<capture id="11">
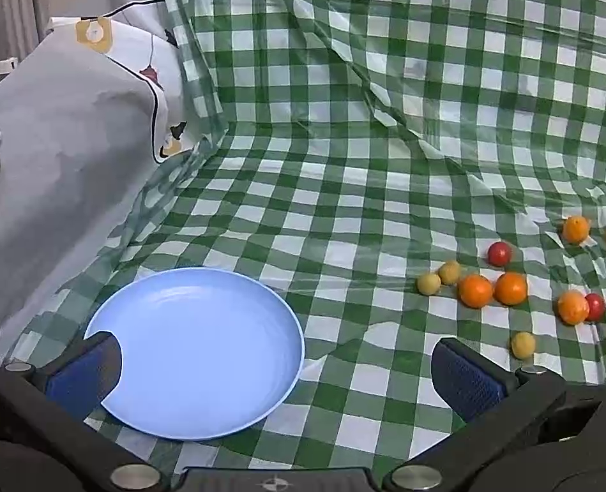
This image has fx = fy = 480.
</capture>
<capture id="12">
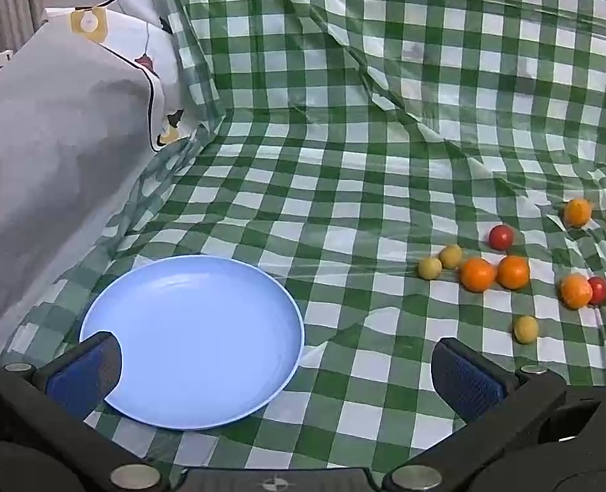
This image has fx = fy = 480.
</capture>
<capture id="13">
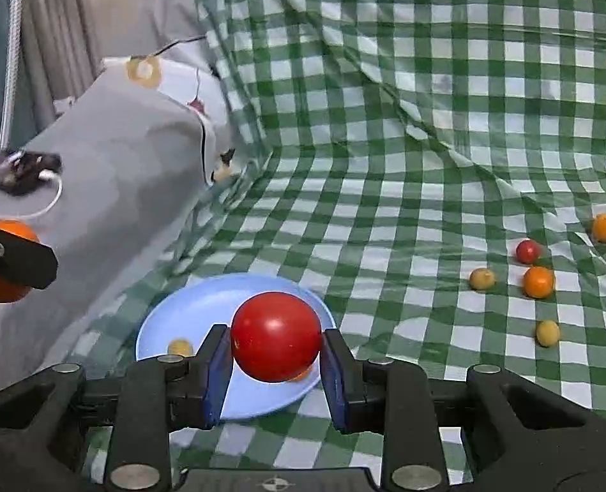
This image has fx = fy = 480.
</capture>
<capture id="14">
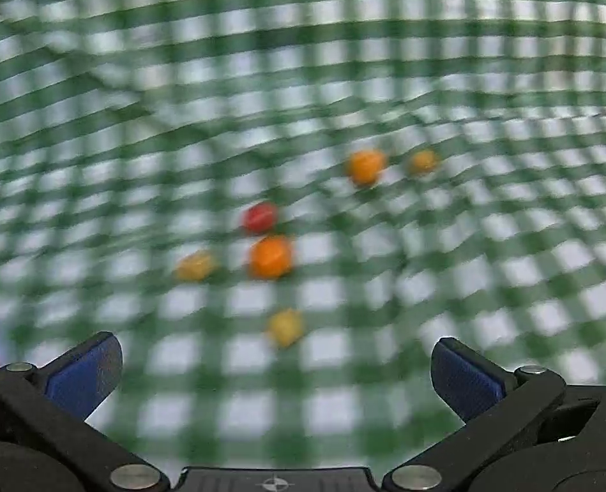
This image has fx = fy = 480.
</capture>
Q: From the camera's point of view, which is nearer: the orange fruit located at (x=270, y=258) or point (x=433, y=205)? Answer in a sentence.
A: Checking the orange fruit located at (x=270, y=258) against point (x=433, y=205), the one with less depth is the orange fruit located at (x=270, y=258).
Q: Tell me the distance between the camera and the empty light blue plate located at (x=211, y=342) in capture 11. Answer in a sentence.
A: Measured from the camera, the empty light blue plate located at (x=211, y=342) in capture 11 is 43.3 cm away.
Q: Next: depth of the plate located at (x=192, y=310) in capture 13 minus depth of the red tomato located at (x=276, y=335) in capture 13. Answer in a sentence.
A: The plate located at (x=192, y=310) in capture 13 is more remote from the camera than the red tomato located at (x=276, y=335) in capture 13 by 38.2 cm.
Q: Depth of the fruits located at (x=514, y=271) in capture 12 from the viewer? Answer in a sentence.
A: From the lens, the fruits located at (x=514, y=271) in capture 12 is about 48.1 cm away.
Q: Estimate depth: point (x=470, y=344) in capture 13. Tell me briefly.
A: The camera depth at point (x=470, y=344) in capture 13 is 46.0 cm.
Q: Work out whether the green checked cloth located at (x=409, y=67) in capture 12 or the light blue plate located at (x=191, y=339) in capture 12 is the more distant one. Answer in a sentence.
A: In terms of distance to the camera, between the green checked cloth located at (x=409, y=67) in capture 12 and the light blue plate located at (x=191, y=339) in capture 12 the larger belongs to the green checked cloth.
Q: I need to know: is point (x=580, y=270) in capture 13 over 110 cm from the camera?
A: No
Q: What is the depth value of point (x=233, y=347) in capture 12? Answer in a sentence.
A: Seen from the camera, point (x=233, y=347) in capture 12 lies at a depth of 41.6 cm.
